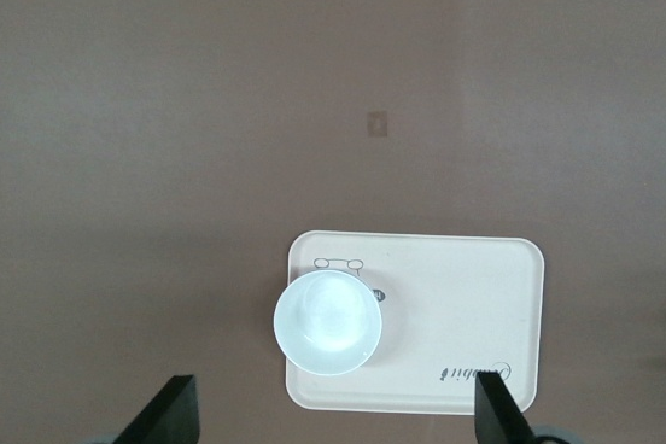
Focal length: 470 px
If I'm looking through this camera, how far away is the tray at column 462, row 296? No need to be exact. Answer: 57 centimeters
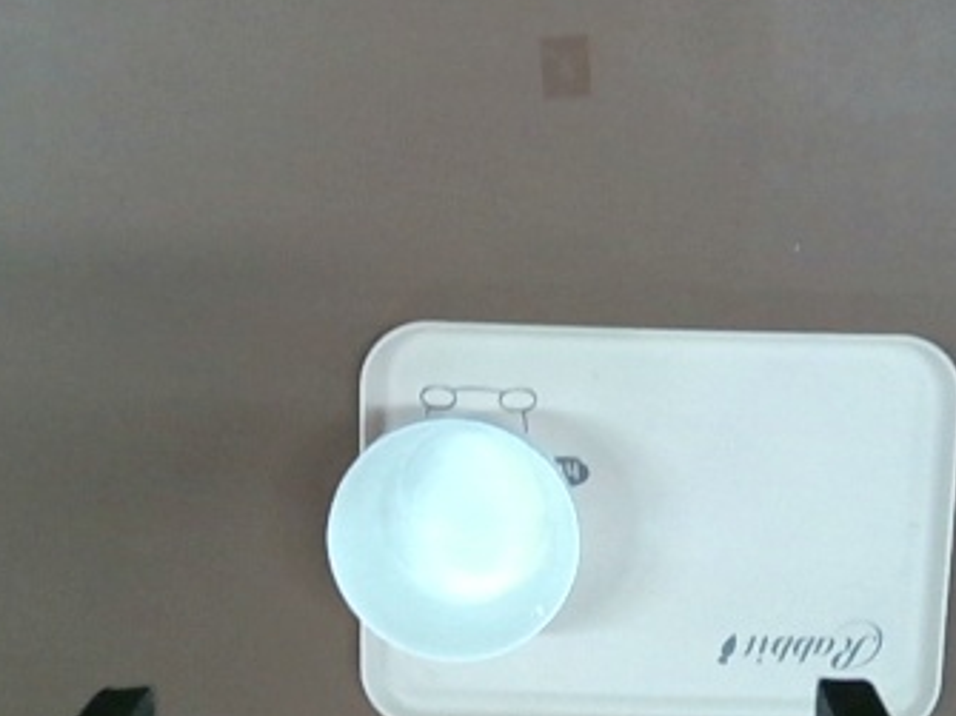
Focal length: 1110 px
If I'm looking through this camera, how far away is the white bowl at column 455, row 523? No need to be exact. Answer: 56 centimeters
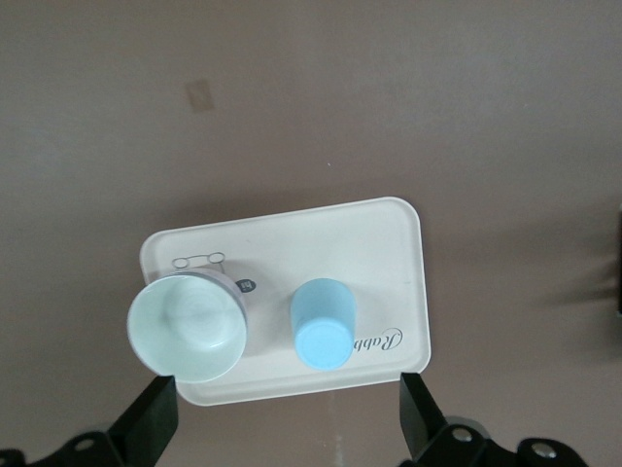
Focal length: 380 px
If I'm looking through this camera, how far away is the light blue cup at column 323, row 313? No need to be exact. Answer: 35 centimeters
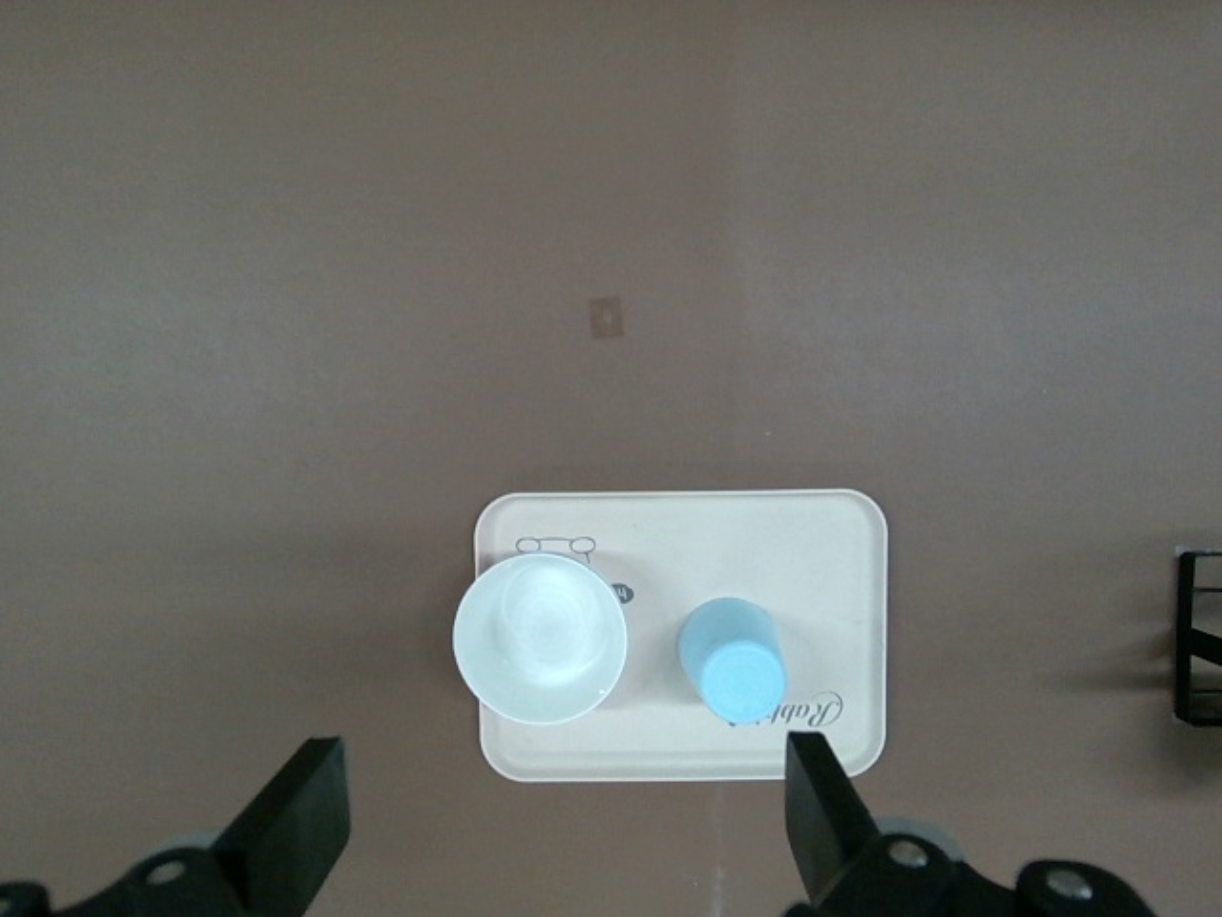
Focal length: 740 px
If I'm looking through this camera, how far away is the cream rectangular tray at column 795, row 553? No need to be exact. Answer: 56 centimeters
